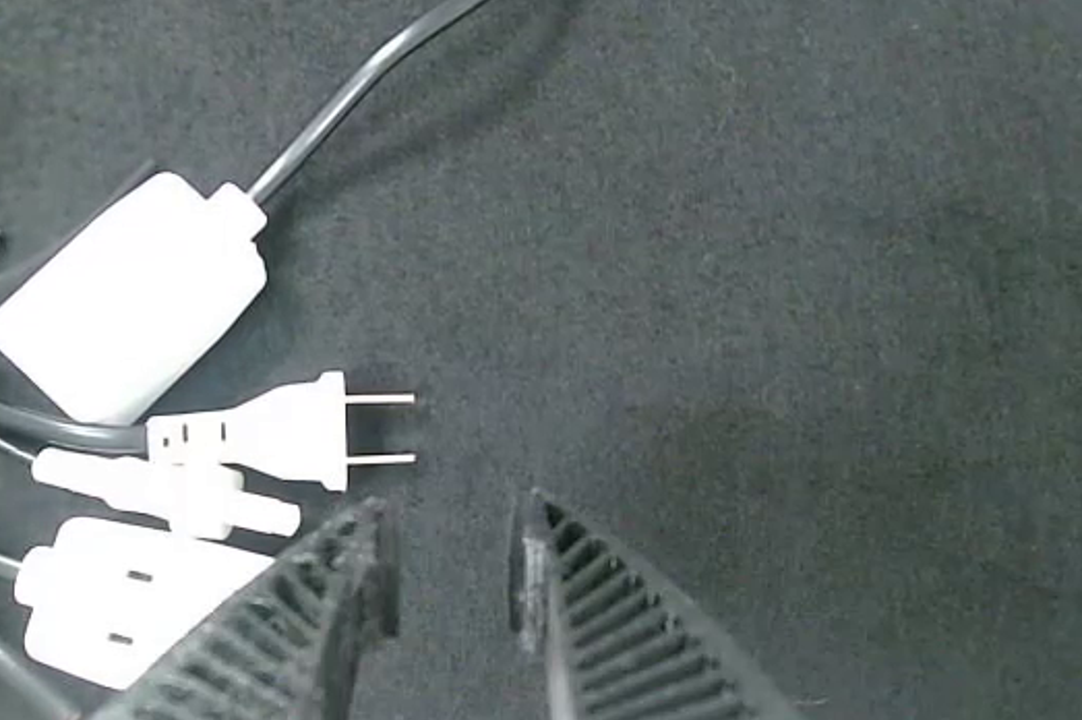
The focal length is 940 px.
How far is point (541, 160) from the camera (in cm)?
21.0
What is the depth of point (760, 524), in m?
0.198
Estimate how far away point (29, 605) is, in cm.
18.4
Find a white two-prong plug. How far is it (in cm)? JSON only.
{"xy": [286, 433], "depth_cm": 18.3}
